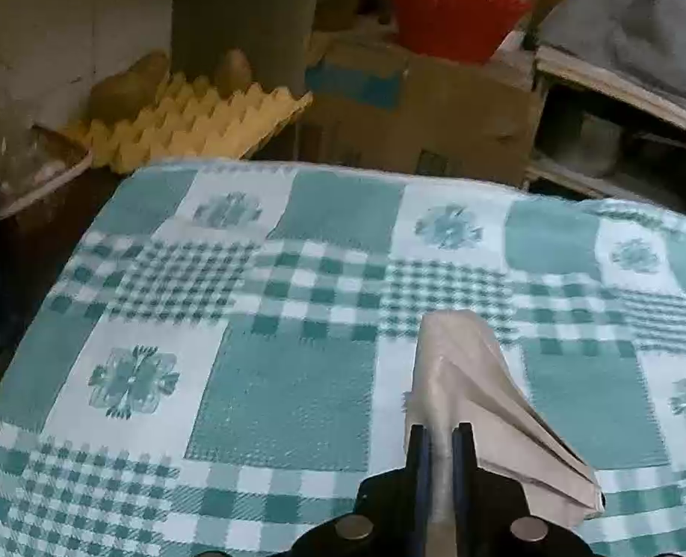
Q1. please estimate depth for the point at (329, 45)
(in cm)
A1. Along the camera's viewing axis, the point at (329, 45) is 64.9 cm out.

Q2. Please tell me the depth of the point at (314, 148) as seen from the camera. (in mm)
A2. From where the picture was taken, the point at (314, 148) is about 747 mm away.

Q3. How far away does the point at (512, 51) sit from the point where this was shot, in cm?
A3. The range from the camera to the point at (512, 51) is 78.5 cm.

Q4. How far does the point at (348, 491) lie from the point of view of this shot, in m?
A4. The depth of the point at (348, 491) is 0.175 m.

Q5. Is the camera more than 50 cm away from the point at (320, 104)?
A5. yes

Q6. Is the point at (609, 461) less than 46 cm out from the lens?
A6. yes

